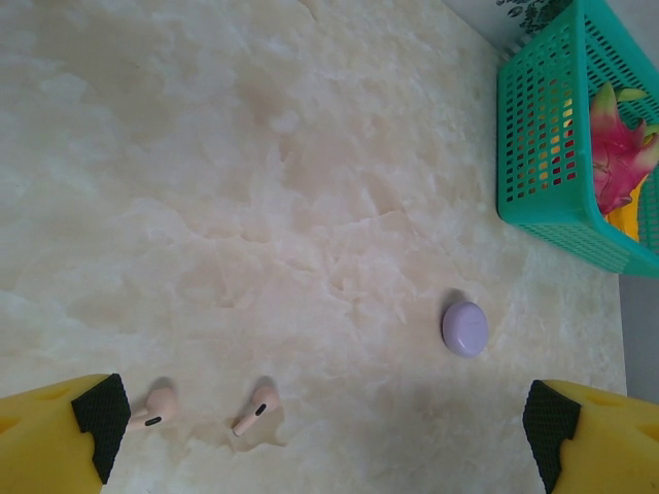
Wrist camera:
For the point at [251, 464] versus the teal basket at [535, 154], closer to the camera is the point at [251, 464].
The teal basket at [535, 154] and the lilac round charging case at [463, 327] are 19.0 cm apart.
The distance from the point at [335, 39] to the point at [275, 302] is 22.0 cm.
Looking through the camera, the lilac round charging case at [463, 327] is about 34.6 cm away.
